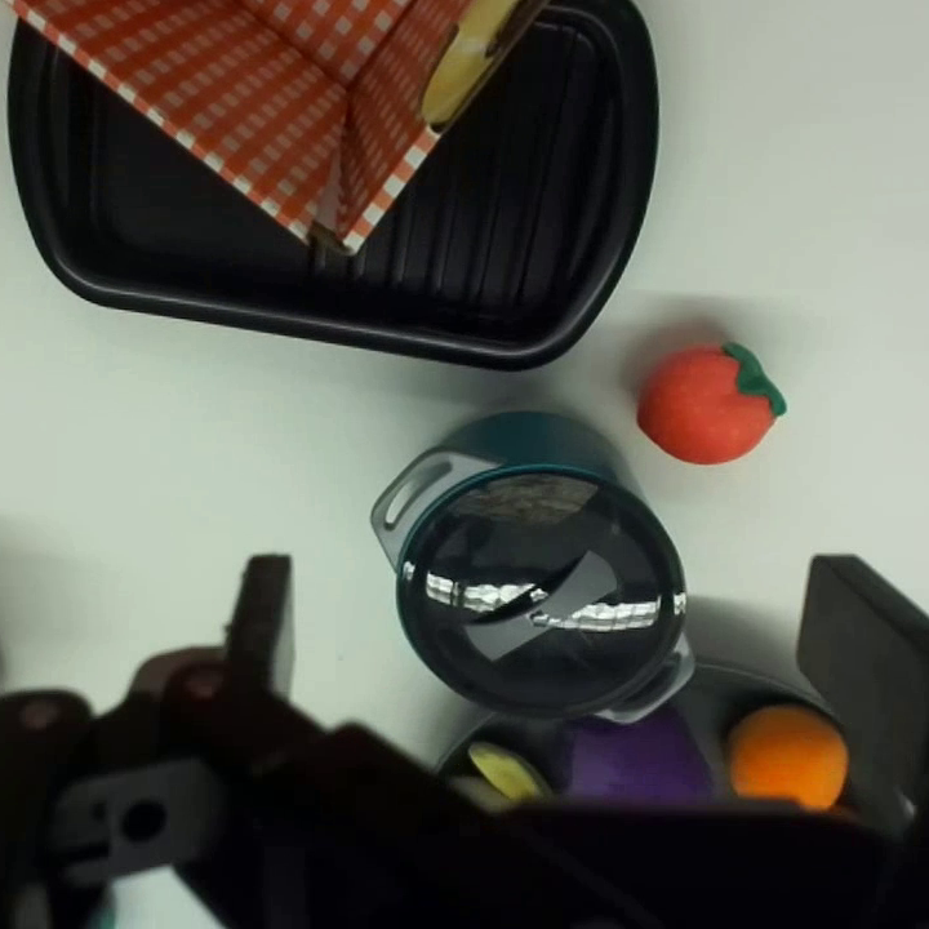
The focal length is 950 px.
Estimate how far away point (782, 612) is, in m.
0.47
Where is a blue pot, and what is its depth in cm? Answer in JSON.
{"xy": [530, 439], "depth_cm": 39.3}
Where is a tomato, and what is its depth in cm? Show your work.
Location: (705, 405)
Opposite edges: (662, 448), (754, 356)
Apparent size = √((754 − 662)² + (448 − 356)²) = 130 px
Actual size ≈ 5.2 cm
Depth = focal length × actual size / apparent size = 950 × 5.2 / 130 = 38.0 cm
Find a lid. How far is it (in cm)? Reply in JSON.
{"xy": [479, 671], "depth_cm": 39.0}
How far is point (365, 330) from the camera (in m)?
0.41
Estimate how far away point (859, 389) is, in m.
0.42
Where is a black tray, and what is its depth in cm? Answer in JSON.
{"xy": [306, 324], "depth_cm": 40.8}
